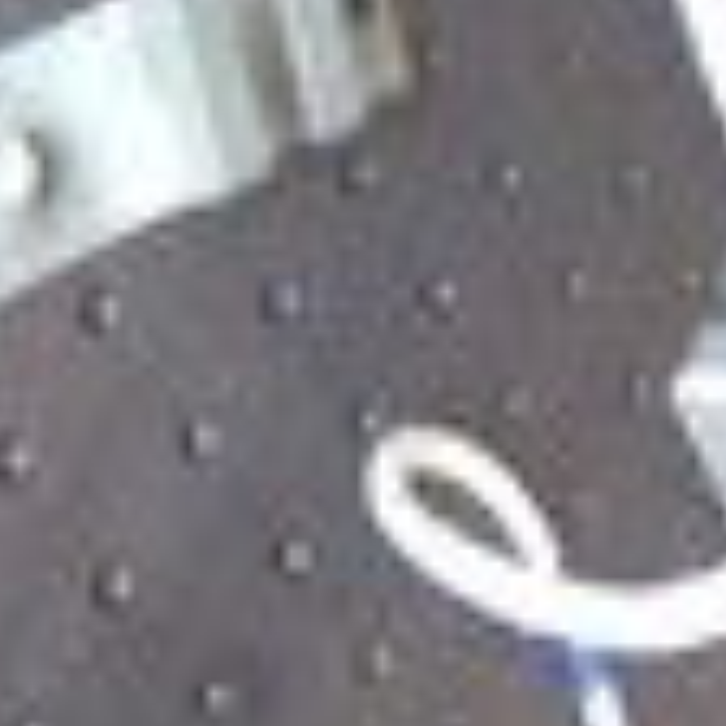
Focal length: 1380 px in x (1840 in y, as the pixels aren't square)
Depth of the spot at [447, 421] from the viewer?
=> 26.4 cm
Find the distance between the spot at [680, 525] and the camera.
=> 29.8 cm
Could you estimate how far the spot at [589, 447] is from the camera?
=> 28.4 cm
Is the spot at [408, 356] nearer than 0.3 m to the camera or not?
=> Yes
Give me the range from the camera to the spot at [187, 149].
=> 21.7 cm
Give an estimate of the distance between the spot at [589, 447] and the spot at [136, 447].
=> 10.1 cm
